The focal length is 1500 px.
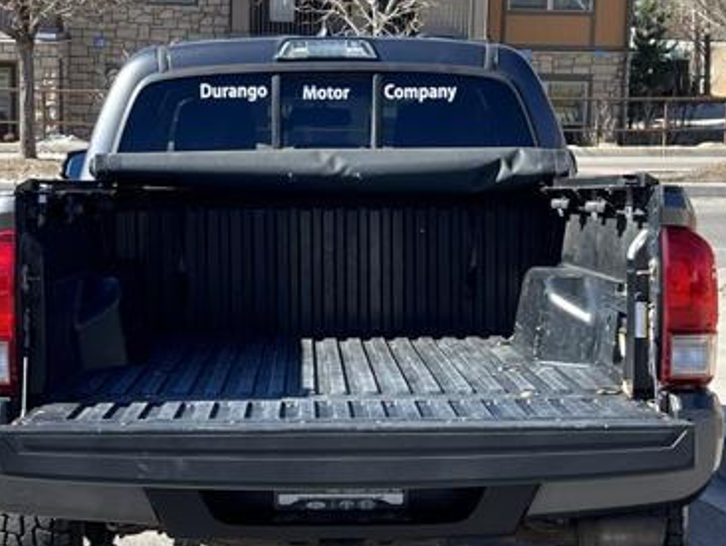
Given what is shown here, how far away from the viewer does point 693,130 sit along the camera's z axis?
3622 centimetres

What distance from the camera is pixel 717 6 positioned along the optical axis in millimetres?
23645

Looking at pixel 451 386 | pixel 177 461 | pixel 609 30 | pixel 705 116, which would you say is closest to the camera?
pixel 177 461

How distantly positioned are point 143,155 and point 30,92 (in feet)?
65.4

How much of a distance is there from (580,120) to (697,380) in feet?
106

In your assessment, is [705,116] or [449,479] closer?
[449,479]

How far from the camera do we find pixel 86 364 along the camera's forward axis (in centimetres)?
473

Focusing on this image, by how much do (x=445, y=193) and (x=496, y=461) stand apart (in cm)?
170

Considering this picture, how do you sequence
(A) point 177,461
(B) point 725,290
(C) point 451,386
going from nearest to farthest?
1. (A) point 177,461
2. (C) point 451,386
3. (B) point 725,290

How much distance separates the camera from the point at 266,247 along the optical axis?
568cm

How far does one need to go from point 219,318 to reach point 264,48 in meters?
1.31

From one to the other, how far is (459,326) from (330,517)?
183 cm

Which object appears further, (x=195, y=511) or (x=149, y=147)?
(x=149, y=147)

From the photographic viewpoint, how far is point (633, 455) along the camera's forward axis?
3.97 m

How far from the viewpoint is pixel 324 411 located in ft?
13.4

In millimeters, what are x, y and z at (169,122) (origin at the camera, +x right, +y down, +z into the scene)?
(-804, -626, 6275)

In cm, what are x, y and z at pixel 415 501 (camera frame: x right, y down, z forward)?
(14, 62, 407)

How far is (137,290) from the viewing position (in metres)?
5.46

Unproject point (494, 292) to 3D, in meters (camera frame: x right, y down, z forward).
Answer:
(0.50, 0.08, 5.67)

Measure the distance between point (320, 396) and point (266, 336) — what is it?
4.01 feet

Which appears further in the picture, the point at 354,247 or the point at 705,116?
the point at 705,116

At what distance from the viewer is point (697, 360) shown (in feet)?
13.6

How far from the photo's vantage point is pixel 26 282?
412 cm
